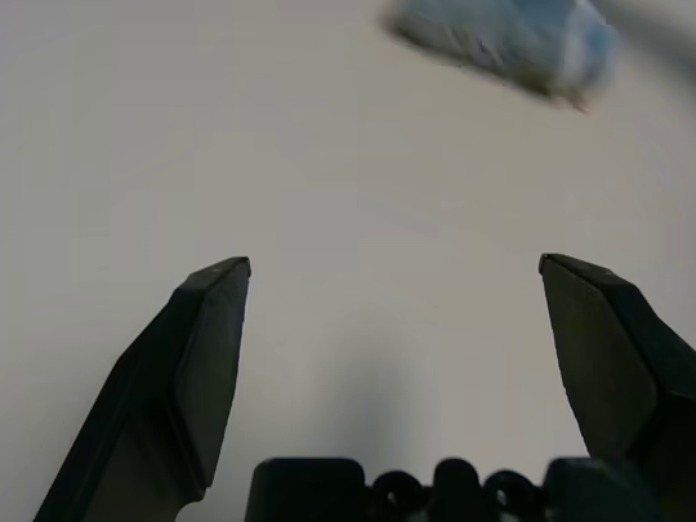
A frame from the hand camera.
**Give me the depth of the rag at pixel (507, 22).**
I'd estimate 35.3cm.

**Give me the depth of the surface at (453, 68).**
I'd estimate 38.0cm.

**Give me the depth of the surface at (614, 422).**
I'd estimate 8.6cm.

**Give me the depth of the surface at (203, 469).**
I'd estimate 8.7cm.

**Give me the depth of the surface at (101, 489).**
I'd estimate 6.5cm.

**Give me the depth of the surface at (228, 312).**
I'd estimate 10.7cm.

